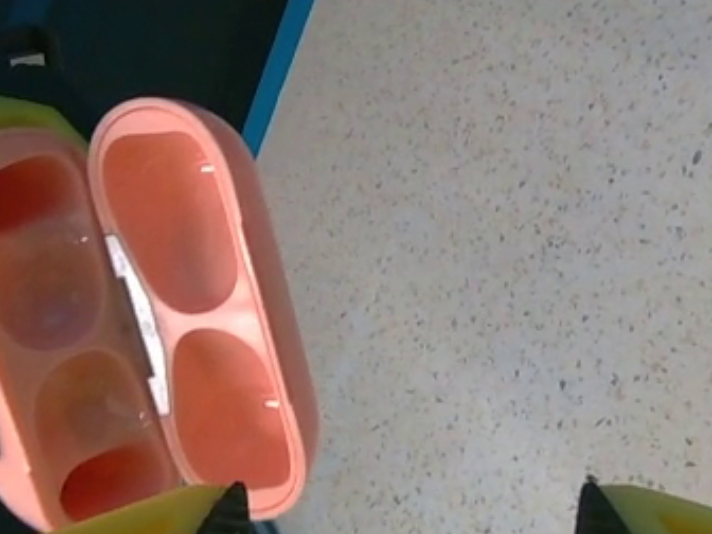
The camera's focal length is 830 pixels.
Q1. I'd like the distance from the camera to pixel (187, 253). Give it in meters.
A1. 0.116

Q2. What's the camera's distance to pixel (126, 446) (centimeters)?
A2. 12.4

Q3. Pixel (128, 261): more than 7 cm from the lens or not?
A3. Yes

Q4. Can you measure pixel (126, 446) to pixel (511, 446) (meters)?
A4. 0.259

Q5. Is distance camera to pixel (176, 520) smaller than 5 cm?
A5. No

